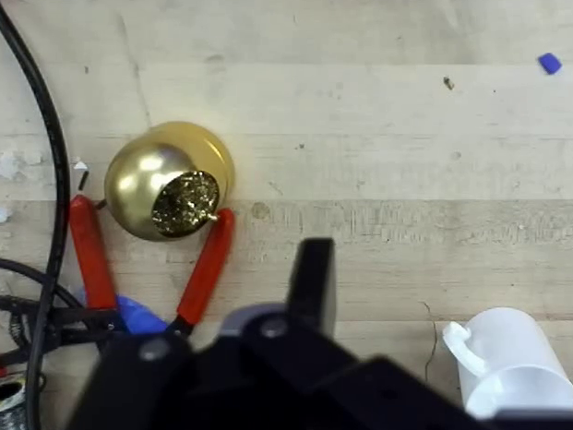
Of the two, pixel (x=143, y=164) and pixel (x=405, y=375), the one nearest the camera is pixel (x=405, y=375).
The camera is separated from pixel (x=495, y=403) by 0.402 m.
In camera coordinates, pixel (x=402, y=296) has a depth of 0.482 m.
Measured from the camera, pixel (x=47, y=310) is 0.487 m away.
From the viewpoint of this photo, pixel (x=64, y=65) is 0.455 m away.
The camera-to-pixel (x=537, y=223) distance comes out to 0.451 m.
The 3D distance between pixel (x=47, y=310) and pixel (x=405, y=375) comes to 0.432 m.
